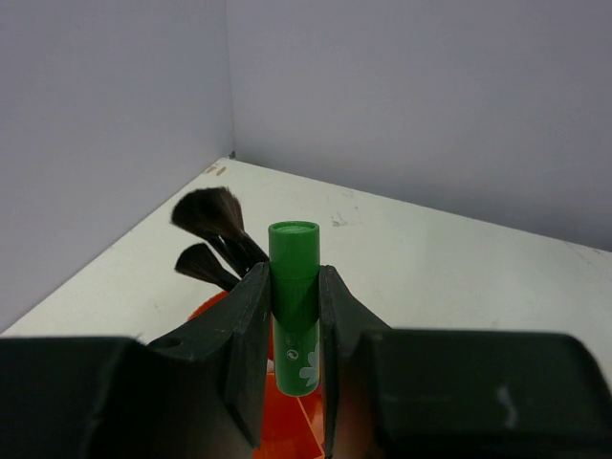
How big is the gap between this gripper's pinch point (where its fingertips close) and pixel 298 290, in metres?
0.016

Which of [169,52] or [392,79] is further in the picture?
[392,79]

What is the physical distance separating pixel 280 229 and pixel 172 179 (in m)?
0.474

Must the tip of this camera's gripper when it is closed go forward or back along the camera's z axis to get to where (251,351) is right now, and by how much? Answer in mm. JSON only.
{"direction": "back", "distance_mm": 46}

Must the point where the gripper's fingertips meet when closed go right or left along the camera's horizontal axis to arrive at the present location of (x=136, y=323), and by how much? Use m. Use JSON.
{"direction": "left", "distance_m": 0.171}

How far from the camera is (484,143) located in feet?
1.794

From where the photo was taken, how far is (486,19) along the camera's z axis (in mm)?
468

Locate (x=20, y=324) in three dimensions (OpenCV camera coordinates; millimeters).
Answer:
(-291, 91, 373)

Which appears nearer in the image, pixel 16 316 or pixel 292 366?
pixel 292 366

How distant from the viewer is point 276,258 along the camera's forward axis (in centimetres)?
13.2

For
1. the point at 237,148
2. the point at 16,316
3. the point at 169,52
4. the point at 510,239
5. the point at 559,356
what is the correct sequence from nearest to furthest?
the point at 559,356, the point at 16,316, the point at 169,52, the point at 510,239, the point at 237,148

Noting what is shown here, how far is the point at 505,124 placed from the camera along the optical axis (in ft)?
1.715

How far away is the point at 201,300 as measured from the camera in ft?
1.349

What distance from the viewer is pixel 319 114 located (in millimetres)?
612

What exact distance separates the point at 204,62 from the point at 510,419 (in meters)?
0.620

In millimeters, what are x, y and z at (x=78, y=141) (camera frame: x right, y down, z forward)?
(-245, -100, 395)

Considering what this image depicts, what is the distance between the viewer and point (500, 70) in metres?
0.491

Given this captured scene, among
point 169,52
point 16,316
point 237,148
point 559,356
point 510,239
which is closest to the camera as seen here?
point 559,356

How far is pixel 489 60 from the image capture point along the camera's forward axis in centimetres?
49.0

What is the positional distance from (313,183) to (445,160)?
21.1 cm

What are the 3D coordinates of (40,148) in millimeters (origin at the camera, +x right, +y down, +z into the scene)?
(-260, -83, 358)

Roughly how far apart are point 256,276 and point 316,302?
2.5 centimetres

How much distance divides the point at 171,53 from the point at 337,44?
0.765 feet

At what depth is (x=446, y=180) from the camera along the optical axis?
595 millimetres

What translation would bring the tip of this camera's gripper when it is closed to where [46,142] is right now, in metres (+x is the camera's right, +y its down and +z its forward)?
(-0.251, -0.106, 0.212)

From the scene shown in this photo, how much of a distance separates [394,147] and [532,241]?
0.805 ft

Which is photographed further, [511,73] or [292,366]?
[511,73]
